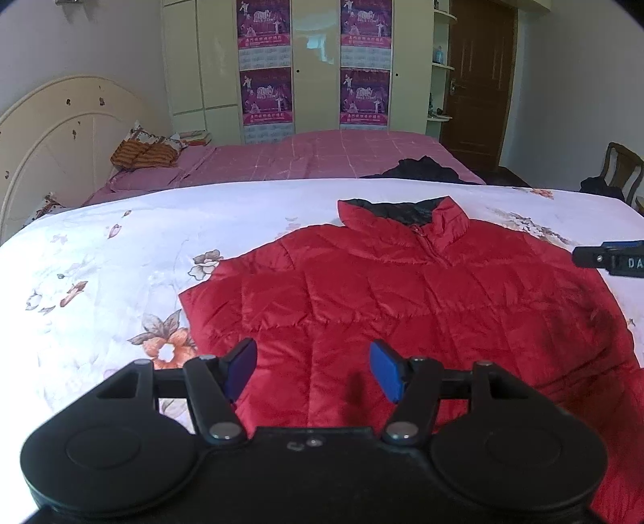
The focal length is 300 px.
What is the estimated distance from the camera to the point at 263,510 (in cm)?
4.0

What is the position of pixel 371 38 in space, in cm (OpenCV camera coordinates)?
(39.3, -171.5, 165.7)

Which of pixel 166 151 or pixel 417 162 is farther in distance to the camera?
pixel 166 151

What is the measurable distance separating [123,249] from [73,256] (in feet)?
0.325

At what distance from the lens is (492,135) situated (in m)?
2.588

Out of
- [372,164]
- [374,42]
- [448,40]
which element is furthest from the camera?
[448,40]

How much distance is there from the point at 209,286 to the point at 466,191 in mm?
465

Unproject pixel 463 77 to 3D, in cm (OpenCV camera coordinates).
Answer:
(142.4, -191.4, 220.4)

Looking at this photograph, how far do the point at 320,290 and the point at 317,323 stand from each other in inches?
1.54

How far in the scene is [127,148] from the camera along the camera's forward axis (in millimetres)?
1266

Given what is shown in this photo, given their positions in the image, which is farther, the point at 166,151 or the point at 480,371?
the point at 166,151

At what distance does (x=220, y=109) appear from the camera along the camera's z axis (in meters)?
1.944

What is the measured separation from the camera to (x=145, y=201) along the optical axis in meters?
0.428

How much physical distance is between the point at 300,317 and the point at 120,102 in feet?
5.712

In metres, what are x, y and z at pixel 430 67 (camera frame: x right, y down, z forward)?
(0.876, -1.597, 1.801)

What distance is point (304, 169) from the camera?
1.124 m

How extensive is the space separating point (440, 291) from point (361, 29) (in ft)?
7.376

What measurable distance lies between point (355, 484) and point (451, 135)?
3.223 metres

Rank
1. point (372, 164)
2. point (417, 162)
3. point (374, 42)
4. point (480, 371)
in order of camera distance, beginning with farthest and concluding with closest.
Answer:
point (374, 42), point (372, 164), point (417, 162), point (480, 371)

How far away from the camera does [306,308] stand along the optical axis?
23.9 centimetres

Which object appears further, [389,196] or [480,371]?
[389,196]

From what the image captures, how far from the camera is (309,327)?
22.3 cm

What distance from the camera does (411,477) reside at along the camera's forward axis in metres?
0.048
